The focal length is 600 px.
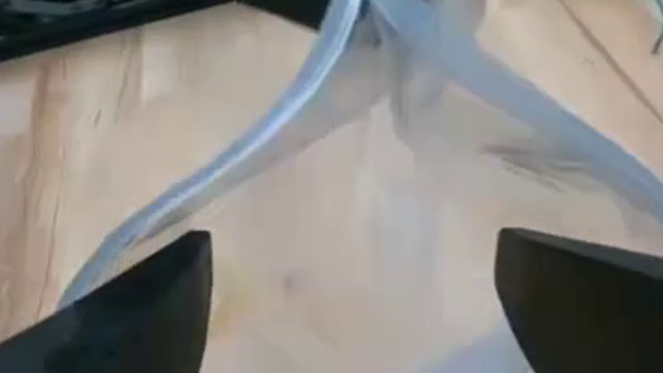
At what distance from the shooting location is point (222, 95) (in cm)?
41.5

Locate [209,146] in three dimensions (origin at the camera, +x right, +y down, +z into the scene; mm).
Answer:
(-79, -26, 384)

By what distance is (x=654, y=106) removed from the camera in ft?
1.160

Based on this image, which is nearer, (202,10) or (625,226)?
(625,226)

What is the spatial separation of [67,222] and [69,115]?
4.00 inches

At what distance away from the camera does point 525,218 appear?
1.040ft

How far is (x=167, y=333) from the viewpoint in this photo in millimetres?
83

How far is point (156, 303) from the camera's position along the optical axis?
0.078m

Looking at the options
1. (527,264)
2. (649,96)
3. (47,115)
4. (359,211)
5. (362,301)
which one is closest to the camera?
(527,264)

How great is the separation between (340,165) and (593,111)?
152mm

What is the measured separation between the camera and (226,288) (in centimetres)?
31.7

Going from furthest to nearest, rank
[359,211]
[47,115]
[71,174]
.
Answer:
[47,115]
[71,174]
[359,211]

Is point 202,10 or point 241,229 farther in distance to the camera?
point 202,10

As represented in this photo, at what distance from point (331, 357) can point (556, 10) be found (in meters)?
0.289

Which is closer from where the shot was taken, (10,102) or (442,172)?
(442,172)

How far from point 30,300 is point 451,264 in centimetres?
23.1

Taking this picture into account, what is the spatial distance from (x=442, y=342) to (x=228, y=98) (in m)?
0.221

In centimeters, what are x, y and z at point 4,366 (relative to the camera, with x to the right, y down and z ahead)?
(-3.4, 1.9, 6.1)

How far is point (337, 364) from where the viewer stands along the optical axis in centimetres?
28.4

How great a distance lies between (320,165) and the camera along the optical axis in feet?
1.181

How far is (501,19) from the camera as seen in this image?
420 millimetres

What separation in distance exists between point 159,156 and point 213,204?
0.203 ft

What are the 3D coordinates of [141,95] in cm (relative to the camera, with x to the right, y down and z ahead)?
(-14.0, -6.7, 42.7)
